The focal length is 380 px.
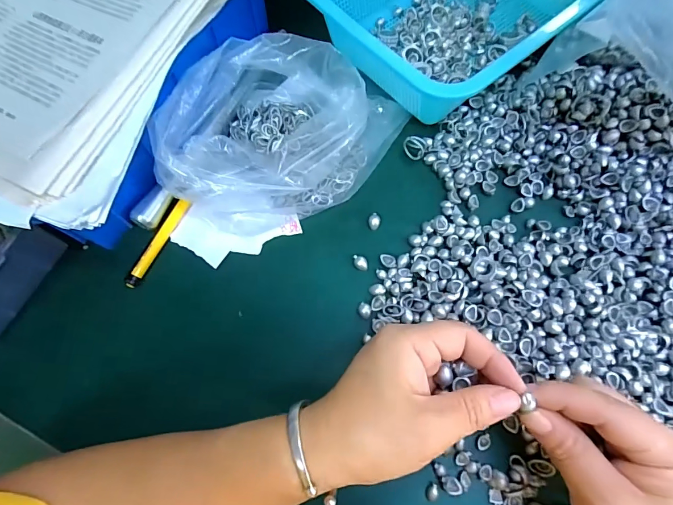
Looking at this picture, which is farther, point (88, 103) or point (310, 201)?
point (310, 201)

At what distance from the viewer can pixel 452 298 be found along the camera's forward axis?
287mm

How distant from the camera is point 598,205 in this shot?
12.27 inches

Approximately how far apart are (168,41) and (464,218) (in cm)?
25.0

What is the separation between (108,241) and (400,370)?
26.1 cm

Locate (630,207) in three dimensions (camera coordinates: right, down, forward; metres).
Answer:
(0.233, -0.035, 0.303)

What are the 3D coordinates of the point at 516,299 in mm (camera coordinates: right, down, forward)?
(135, 35, 286)

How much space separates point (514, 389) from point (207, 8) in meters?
0.308

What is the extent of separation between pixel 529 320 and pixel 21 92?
0.370m

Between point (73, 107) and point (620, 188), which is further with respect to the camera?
point (620, 188)

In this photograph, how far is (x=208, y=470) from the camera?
19.8 cm

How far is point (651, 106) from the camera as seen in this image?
0.978ft

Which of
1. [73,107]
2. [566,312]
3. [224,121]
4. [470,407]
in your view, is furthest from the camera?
[224,121]

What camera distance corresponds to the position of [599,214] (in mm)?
312

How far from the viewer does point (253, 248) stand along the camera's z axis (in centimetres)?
31.3

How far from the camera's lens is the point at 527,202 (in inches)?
12.54

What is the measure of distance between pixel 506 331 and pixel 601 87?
0.752 ft

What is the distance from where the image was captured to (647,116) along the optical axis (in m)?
0.300

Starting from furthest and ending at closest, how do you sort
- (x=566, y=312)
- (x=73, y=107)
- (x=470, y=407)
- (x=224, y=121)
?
1. (x=224, y=121)
2. (x=566, y=312)
3. (x=73, y=107)
4. (x=470, y=407)

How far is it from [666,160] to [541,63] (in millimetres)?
132

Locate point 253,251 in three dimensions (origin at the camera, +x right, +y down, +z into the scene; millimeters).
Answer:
(-68, -1, 313)

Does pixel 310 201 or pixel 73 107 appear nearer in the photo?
pixel 73 107

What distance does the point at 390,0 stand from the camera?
1.303ft
